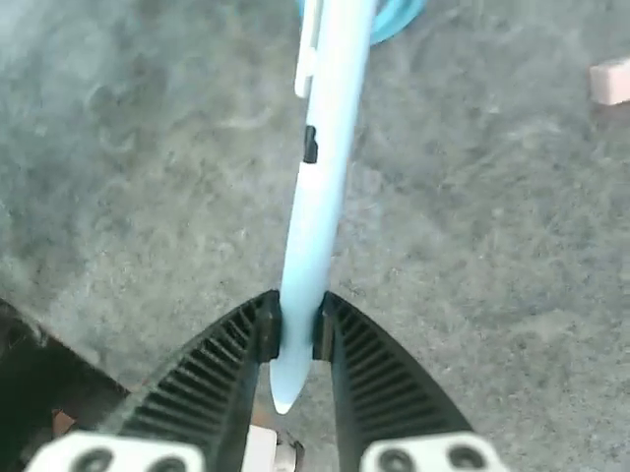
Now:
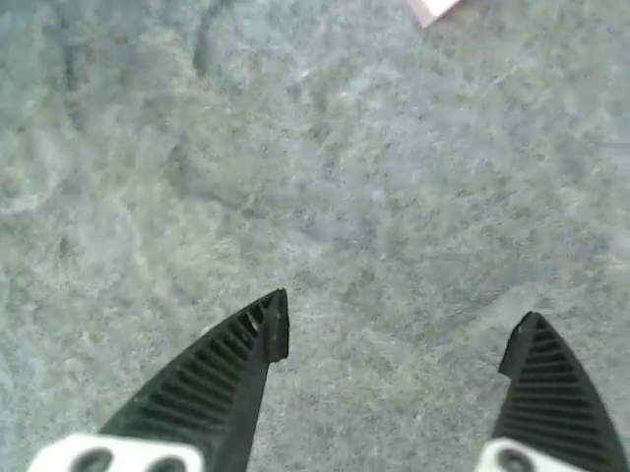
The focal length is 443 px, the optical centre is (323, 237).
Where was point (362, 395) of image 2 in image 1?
[421, 337]
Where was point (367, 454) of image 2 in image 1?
hidden
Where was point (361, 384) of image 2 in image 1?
[424, 330]
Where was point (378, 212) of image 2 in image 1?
[498, 219]
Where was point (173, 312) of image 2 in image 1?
hidden
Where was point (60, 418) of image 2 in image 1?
[202, 277]
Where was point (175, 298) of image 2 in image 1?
hidden
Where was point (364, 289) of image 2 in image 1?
[460, 268]
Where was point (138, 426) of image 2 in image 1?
on the gripper
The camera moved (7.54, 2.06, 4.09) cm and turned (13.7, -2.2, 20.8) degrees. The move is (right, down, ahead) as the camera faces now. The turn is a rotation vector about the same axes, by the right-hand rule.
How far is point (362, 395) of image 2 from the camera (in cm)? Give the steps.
Match in image 1: (421, 337)
Lens distortion: small
With the camera's turn undone = (421, 337) rotated by (-13.7, 2.2, -20.8) degrees = (499, 406)
Parallax in x = 499 - 362 = 137 px
Pixels from centre = 499 - 323 = 176 px
Depth = (focal length * move right - pixels from centre * move ahead) / parallax = (443 * 7.54 - 176 * 4.09) / 137 = (3340.22 - 719.84) / 137 = 2620.38 / 137 = 19.1 cm
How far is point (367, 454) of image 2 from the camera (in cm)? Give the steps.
Match in image 1: hidden, so can't triangulate
Depth: about 19.4 cm
